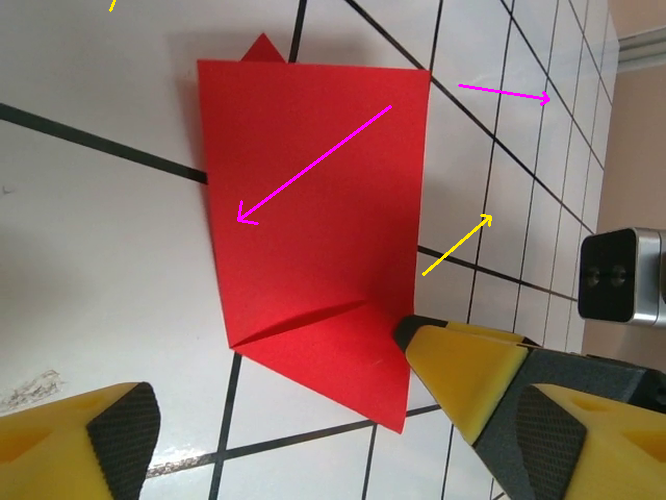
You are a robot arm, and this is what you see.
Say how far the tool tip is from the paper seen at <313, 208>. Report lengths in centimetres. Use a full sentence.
The paper seen at <313, 208> is located 8.8 centimetres from the end effector's fingertips.
